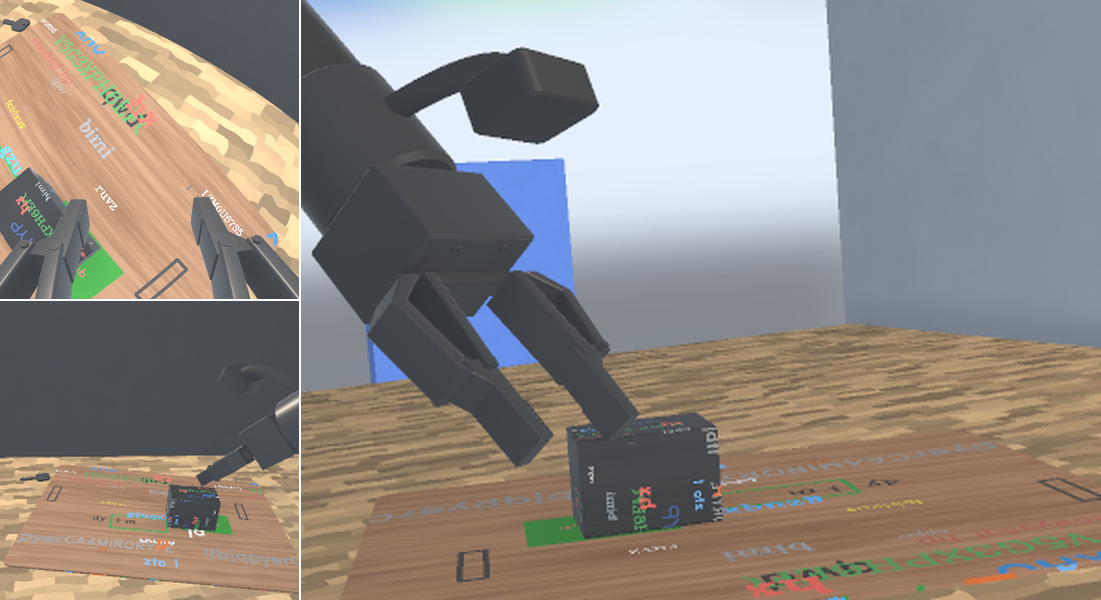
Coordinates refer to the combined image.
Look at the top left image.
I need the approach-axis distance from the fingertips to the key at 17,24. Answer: around 19.4 cm
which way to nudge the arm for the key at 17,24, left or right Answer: left
